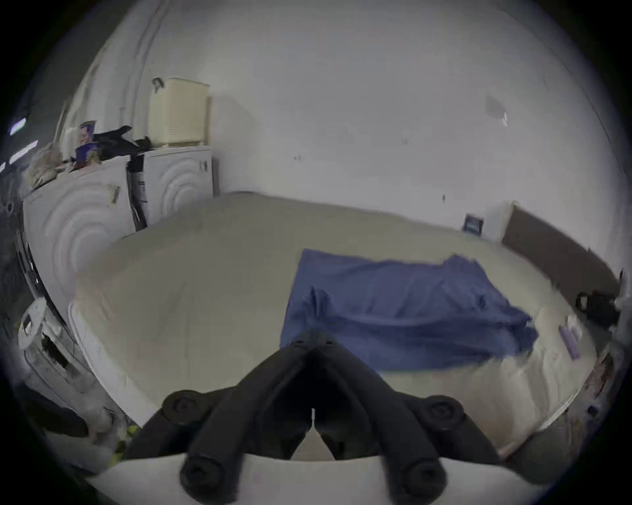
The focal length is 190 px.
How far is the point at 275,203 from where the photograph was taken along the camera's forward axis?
3.192 ft

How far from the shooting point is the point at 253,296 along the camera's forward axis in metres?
0.35

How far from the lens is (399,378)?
0.22 meters

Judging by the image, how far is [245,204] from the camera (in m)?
0.91

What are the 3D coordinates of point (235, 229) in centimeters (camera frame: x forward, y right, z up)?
(61.2, -28.2, 8.2)

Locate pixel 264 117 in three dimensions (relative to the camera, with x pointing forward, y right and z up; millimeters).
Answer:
(985, -342, 887)

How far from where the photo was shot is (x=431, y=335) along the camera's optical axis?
0.28 meters

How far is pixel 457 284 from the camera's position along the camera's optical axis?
0.42 metres

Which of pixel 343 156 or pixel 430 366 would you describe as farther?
pixel 343 156

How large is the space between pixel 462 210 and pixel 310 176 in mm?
1050

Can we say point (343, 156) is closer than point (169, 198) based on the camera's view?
No

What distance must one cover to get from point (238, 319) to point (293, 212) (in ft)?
2.08

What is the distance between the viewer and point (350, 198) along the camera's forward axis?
113.2 cm

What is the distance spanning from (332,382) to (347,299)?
29.7 centimetres

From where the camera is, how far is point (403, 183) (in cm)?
101.8

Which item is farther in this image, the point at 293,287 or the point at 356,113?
the point at 356,113

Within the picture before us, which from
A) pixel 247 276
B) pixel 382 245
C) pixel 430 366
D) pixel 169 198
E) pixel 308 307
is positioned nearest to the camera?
pixel 430 366

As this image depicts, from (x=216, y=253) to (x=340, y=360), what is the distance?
484mm

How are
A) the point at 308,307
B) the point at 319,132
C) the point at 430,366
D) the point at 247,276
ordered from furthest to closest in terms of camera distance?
1. the point at 319,132
2. the point at 247,276
3. the point at 308,307
4. the point at 430,366

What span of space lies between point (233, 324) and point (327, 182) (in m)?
1.03

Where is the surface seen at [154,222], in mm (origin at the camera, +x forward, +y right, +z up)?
(726, -845, 163)

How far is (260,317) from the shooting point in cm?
30.9

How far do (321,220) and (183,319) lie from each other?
64.4 cm
